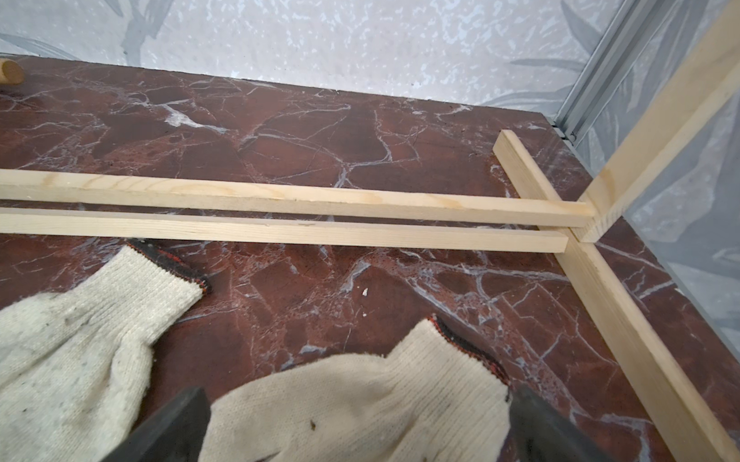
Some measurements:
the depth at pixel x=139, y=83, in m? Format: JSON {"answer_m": 0.335}
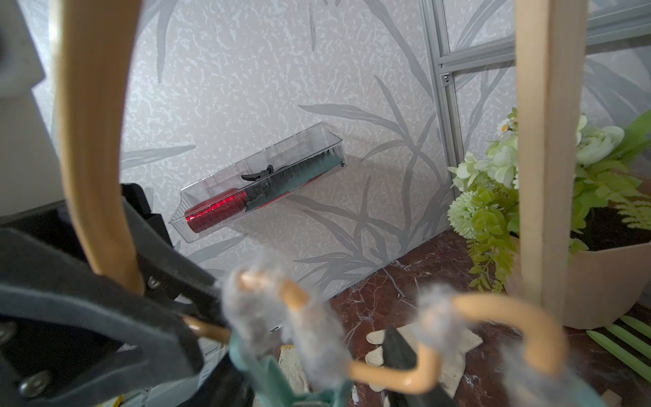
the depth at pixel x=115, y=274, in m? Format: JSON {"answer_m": 0.073}
